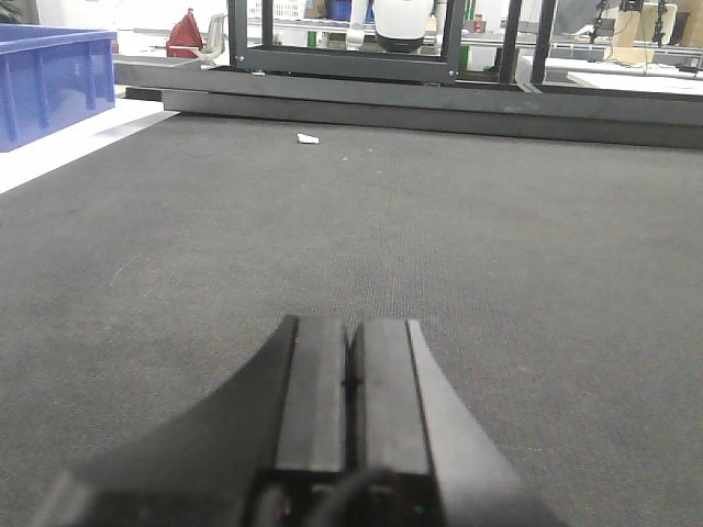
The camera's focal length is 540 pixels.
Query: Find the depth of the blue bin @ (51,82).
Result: Its depth is about 0.849 meters.
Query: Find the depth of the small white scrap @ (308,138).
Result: Its depth is about 0.873 meters.
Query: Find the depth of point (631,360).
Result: Its depth is about 0.364 meters.
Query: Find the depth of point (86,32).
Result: Its depth is about 0.905 meters.
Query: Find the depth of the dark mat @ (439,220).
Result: Its depth is about 0.585 meters.
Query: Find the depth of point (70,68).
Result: Its depth is about 0.890 meters.
